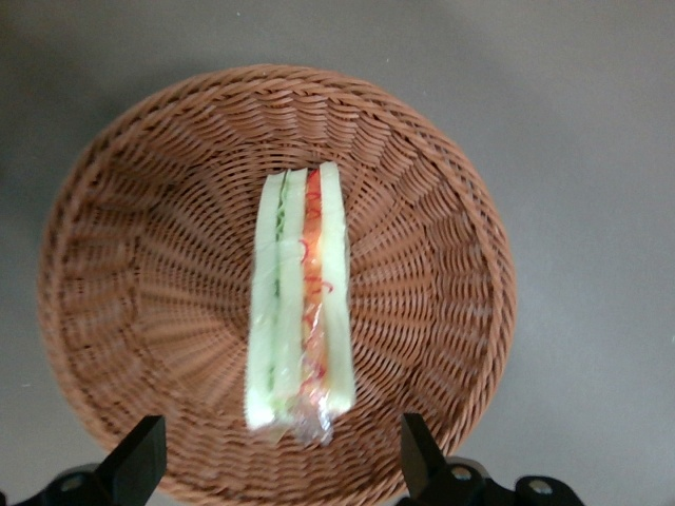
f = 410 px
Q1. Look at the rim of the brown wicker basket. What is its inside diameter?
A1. 26.7 cm.

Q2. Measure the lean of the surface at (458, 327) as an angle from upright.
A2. 28 degrees.

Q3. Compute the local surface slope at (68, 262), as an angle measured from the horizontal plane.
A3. 68 degrees.

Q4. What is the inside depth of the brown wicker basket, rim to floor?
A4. 4.4 cm.

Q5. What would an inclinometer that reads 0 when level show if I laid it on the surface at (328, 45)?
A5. 0 degrees.

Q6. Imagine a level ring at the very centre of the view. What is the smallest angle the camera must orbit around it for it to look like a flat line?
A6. 81 degrees.

